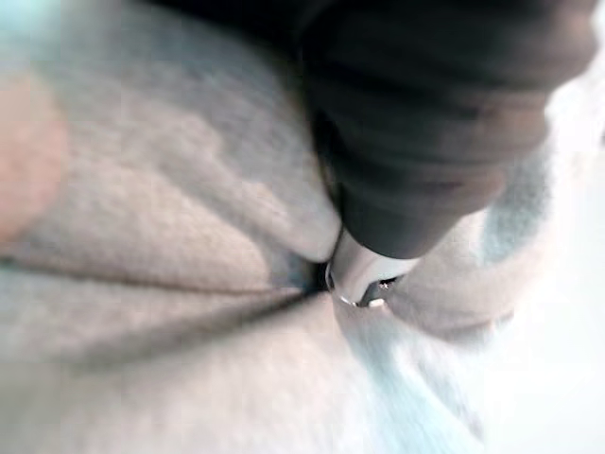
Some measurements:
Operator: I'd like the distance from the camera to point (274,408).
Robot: I'd estimate 7.4 centimeters.
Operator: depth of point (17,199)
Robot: Its depth is about 6.5 centimeters.
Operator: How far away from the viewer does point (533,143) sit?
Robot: The camera is 6.7 centimeters from point (533,143).
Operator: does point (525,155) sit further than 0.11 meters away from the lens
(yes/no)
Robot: no
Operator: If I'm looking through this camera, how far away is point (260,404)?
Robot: Maybe 7.3 centimeters.
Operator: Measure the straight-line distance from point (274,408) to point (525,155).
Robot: It's about 8.9 centimeters.
